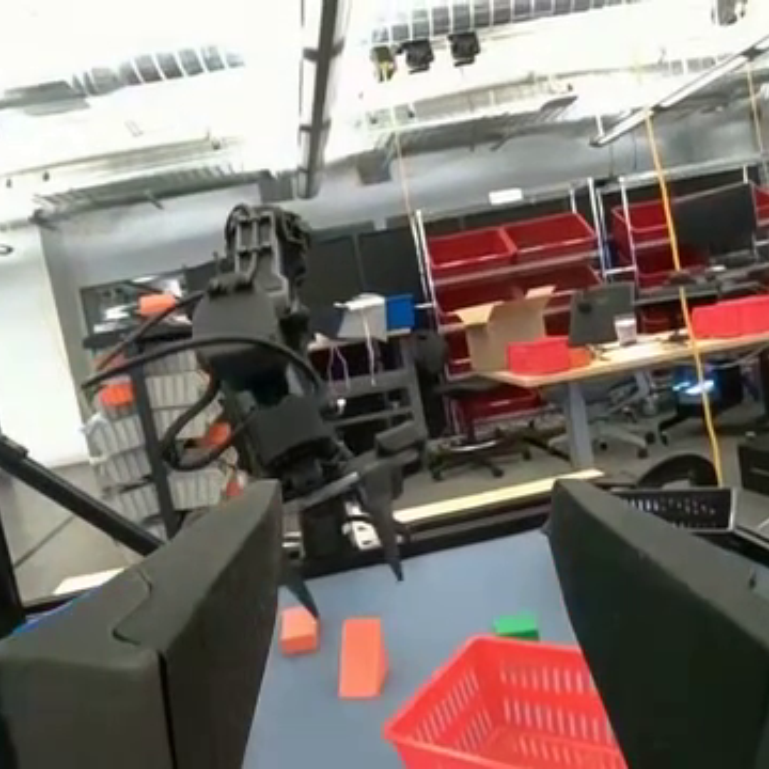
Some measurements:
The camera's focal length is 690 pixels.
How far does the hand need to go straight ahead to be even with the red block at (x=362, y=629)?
About 33.3 cm.
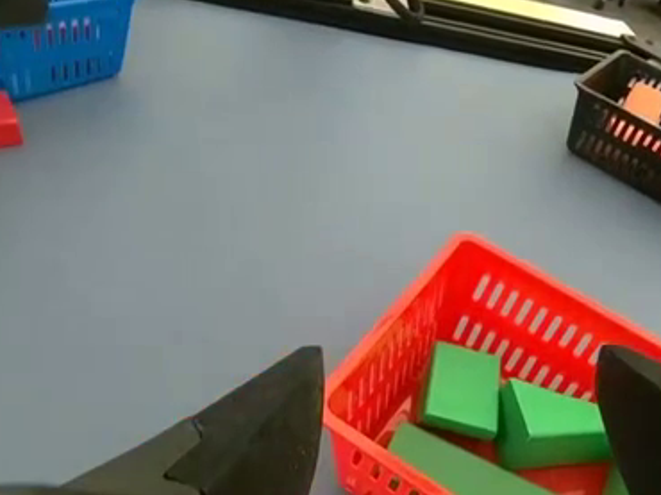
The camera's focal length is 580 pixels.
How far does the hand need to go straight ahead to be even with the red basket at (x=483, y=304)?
About 13.8 cm.
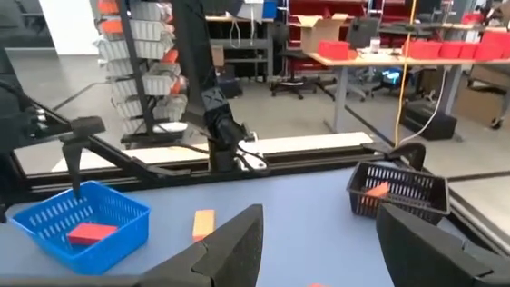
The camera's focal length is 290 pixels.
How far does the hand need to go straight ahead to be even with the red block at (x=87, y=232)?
About 26.2 cm.
